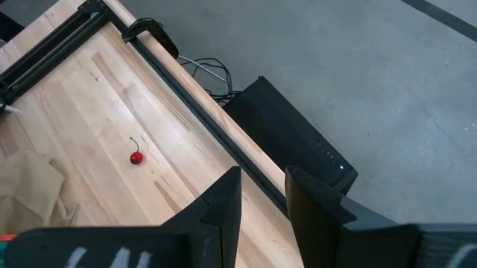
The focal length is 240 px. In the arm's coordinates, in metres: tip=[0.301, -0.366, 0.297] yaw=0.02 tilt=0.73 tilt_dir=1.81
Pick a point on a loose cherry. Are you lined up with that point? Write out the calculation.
Loose cherry: at (136, 157)
Going straight down, the gripper lands at: (286, 209)
Gap right in the picture ≈ -0.274 m
Gap up in the picture ≈ 0.096 m
Picture right, in the arm's axes = (cos(yaw), sin(yaw)) = (cos(0.02), sin(0.02)) = (1.000, 0.020)
Picture up, in the arm's axes = (-sin(yaw), cos(yaw)) = (-0.020, 1.000)
Move = gap right × picture right + gap up × picture up = -0.274 × (1.000, 0.020) + 0.096 × (-0.020, 1.000) = (-0.276, 0.091) m
New position = tip + move = (0.301, -0.366) + (-0.276, 0.091) = (0.025, -0.275) m
Length of the move = √((-0.276)² + 0.091²) = 0.291 m
Lined up (within 0.02 m)? 0.291 ≥ 0.02, so no
